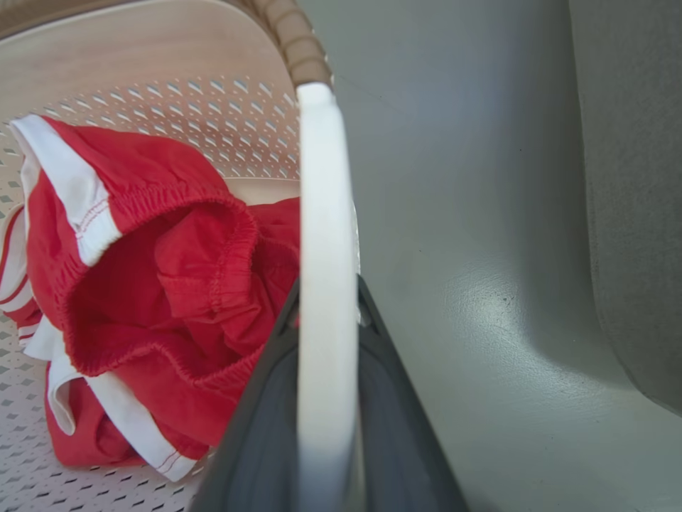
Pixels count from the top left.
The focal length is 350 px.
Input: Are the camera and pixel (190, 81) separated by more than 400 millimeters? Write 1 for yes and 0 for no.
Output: 0
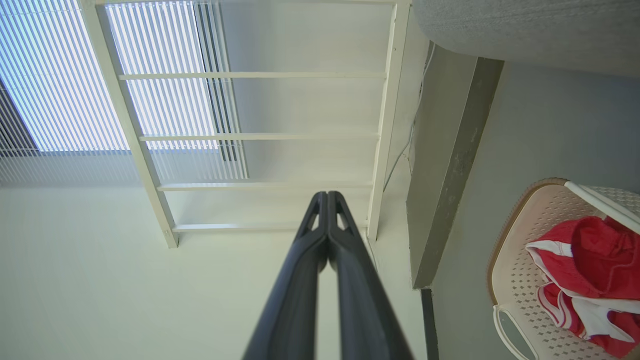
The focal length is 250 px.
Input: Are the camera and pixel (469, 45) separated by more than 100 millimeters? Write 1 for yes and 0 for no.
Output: 1
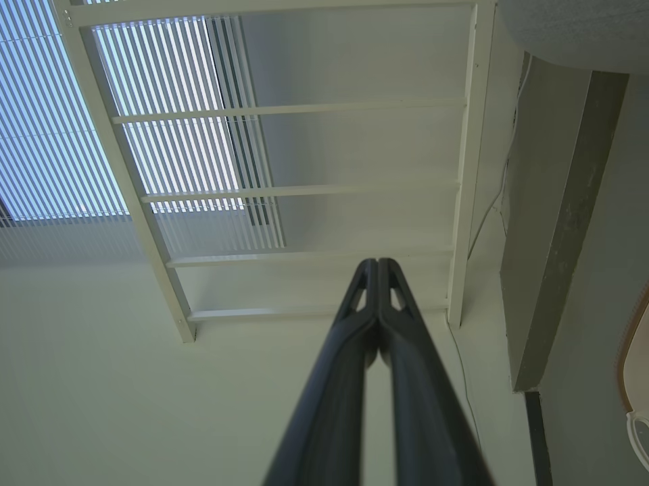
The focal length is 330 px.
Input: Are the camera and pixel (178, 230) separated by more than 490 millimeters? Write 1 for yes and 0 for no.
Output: 1
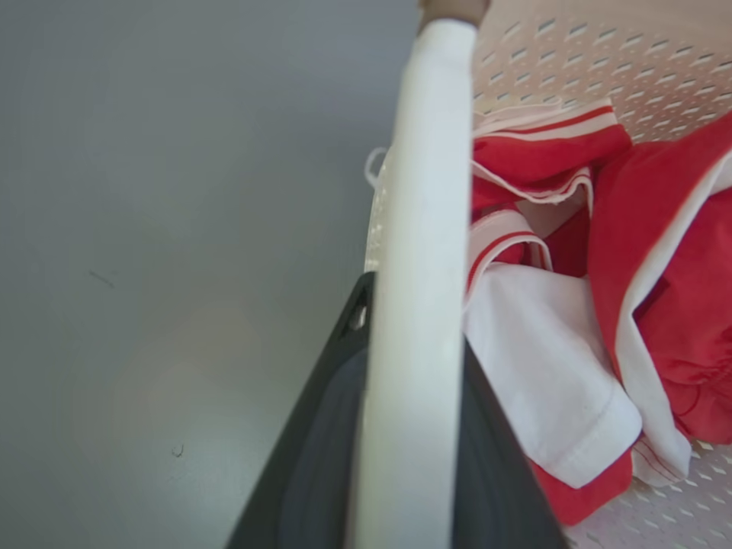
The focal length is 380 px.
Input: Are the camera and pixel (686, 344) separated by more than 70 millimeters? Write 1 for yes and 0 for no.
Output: 1
